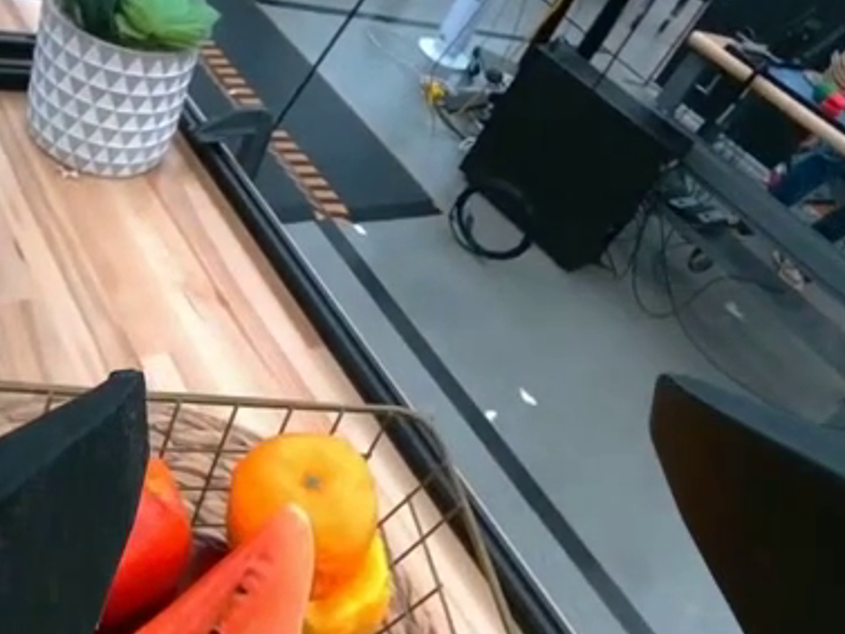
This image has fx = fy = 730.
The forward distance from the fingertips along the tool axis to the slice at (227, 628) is 10.3cm.
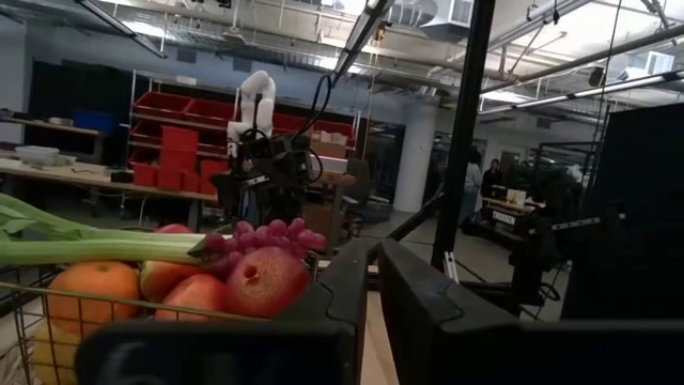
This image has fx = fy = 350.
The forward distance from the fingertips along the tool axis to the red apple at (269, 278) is 16.3cm.
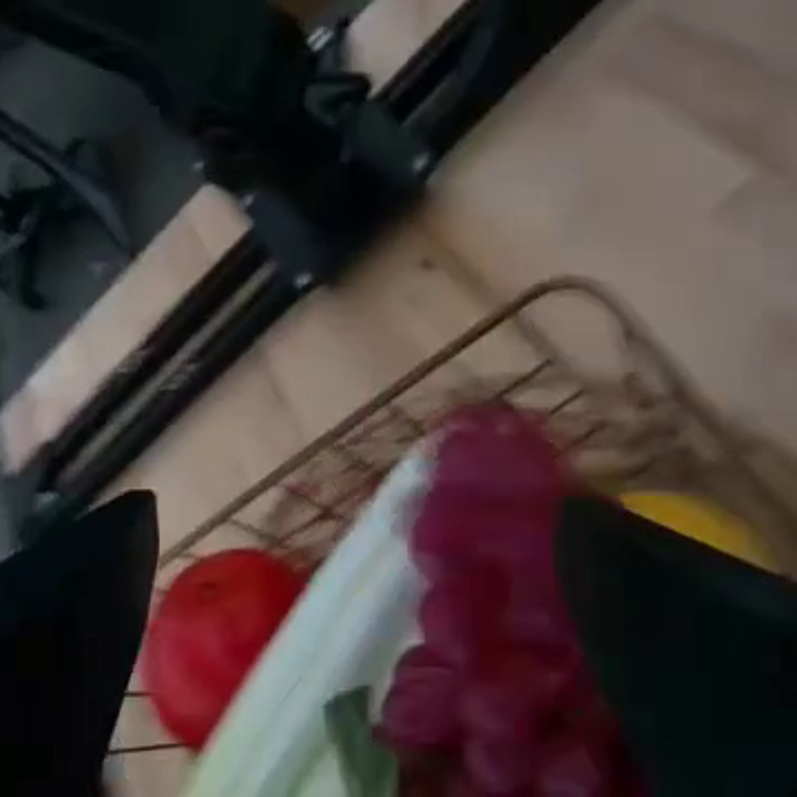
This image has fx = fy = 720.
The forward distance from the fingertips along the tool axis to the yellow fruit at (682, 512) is 10.5cm.
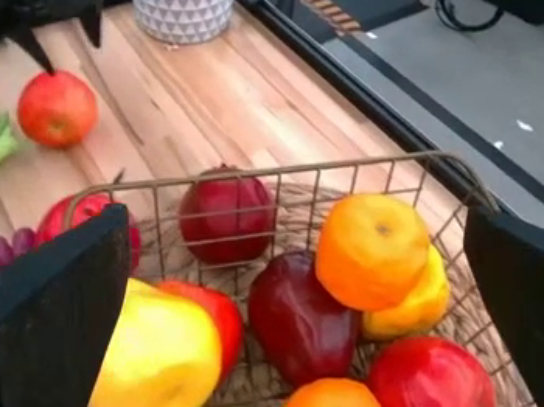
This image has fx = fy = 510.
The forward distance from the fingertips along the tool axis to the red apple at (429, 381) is 13.9cm.
